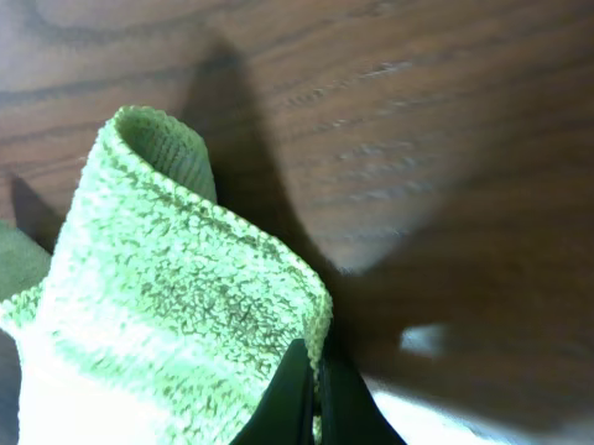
the point at (521, 36) camera distance = 6.5 cm
the point at (250, 189) camera range = 10.4 cm
direct distance the point at (144, 281)–the point at (571, 399) = 9.4 cm
depth of the point at (571, 399) = 7.2 cm
the point at (421, 220) depth value = 8.1 cm
